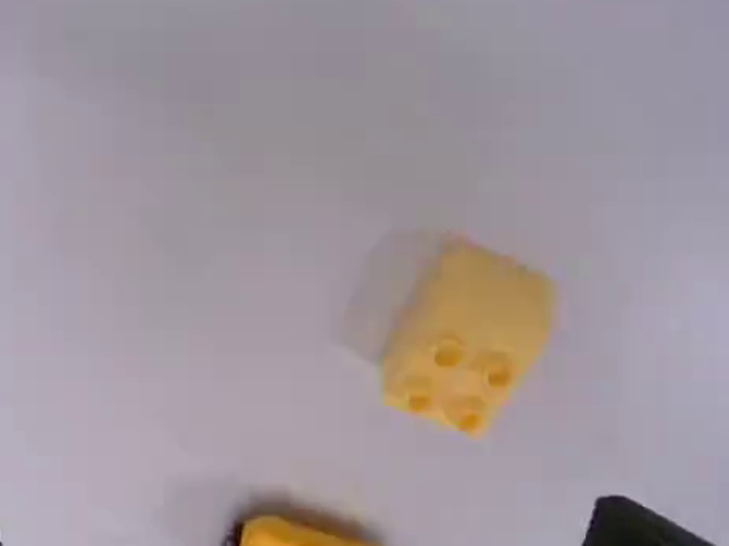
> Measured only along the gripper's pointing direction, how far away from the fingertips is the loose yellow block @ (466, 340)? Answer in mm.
77
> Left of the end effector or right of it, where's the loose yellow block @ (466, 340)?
right
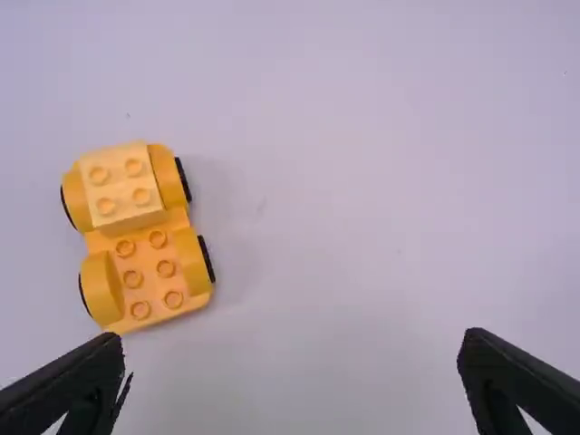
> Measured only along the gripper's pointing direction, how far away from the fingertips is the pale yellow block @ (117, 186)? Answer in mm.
89
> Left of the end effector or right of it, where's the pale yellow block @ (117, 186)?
left
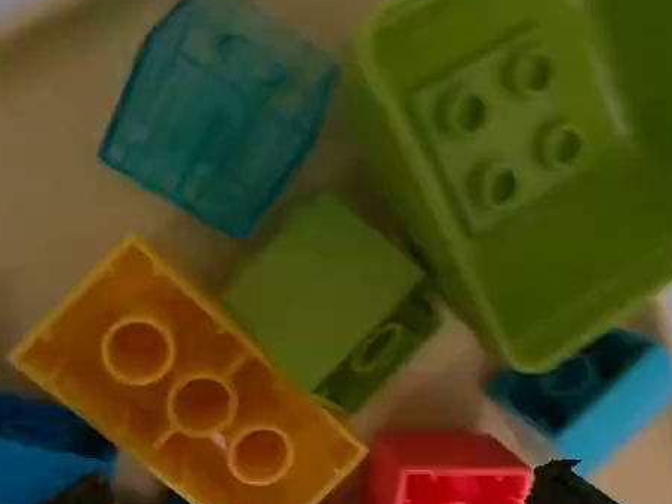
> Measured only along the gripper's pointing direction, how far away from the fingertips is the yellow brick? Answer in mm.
27
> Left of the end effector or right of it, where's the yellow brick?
left
